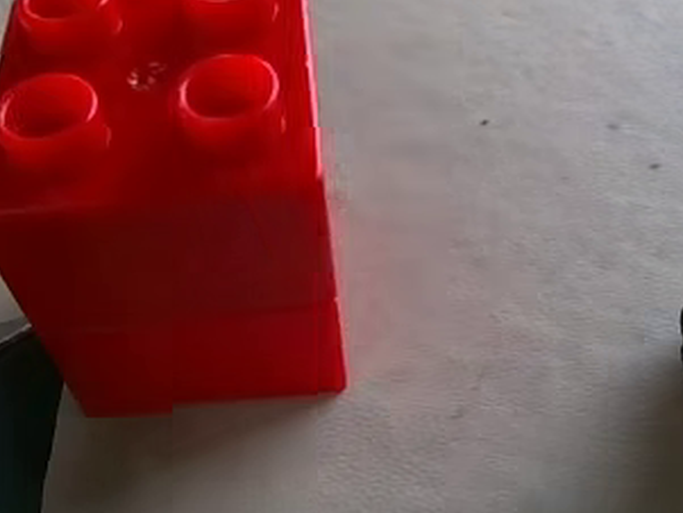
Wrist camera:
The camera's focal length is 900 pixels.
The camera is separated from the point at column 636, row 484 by 9.5 cm.
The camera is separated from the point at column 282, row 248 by 8.3 cm.
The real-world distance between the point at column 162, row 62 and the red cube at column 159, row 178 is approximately 1.2 cm.
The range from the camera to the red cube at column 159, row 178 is 7.8 cm.
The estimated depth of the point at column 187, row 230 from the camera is 8.0 cm.
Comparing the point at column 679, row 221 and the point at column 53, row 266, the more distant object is the point at column 679, row 221.
